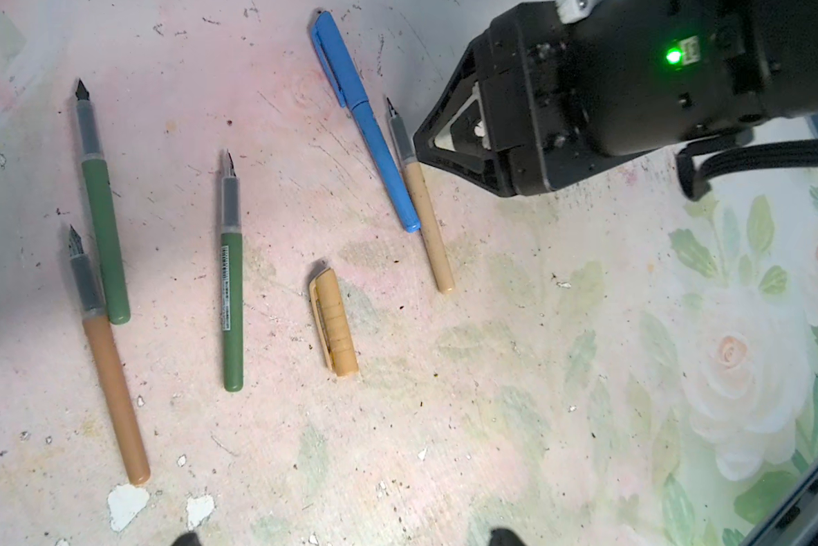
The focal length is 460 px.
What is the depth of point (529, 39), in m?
0.195
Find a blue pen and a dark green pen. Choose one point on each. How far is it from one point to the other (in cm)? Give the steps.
Blue pen: pixel (330, 49), depth ≈ 28.3 cm
Dark green pen: pixel (233, 303), depth ≈ 24.7 cm
Offset across the image ≈ 15.1 cm
Depth offset = 28.3 - 24.7 = 3.6 cm
Distance = √(offset across the image² + depth offset²) = √(15.1² + 3.6²) = 15.5 cm
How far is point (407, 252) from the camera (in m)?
0.288
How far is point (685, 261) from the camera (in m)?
0.353
